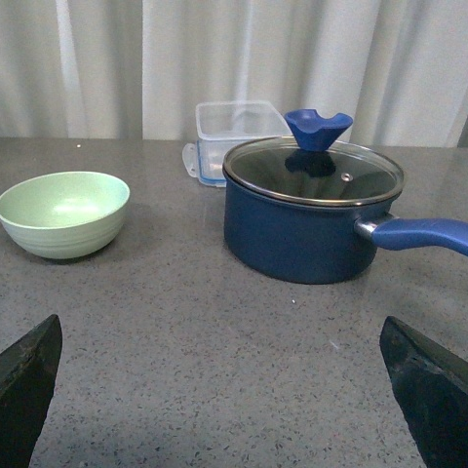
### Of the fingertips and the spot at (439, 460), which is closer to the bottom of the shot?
the spot at (439, 460)

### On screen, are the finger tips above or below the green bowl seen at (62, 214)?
below

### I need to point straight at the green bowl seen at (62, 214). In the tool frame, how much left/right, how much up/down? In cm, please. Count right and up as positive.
-14.8, -13.2

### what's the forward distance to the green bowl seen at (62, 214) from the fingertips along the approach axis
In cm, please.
33.0

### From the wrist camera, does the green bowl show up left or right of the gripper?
left

